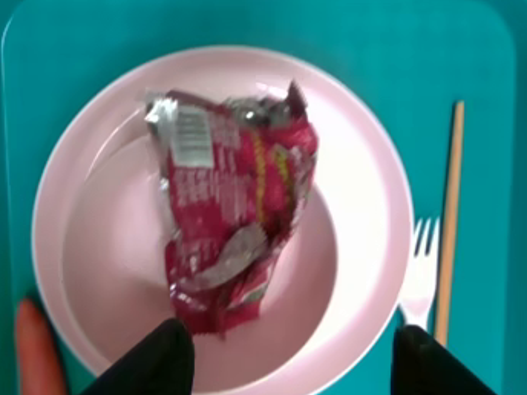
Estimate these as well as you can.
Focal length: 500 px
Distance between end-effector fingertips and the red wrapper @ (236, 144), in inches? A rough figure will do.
roughly 4in

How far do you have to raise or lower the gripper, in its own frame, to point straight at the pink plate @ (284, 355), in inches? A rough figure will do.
The gripper should go 4in down.

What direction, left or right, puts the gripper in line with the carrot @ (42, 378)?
Easy: left.

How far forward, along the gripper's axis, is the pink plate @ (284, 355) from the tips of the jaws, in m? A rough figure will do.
0.10m forward.

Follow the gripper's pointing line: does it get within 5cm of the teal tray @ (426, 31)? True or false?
False.

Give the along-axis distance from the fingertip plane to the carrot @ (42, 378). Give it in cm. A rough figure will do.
Approximately 10cm.

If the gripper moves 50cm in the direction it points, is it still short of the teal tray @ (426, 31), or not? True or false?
False.

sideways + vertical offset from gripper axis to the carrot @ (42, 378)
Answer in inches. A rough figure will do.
Go 5in left and 5in down.

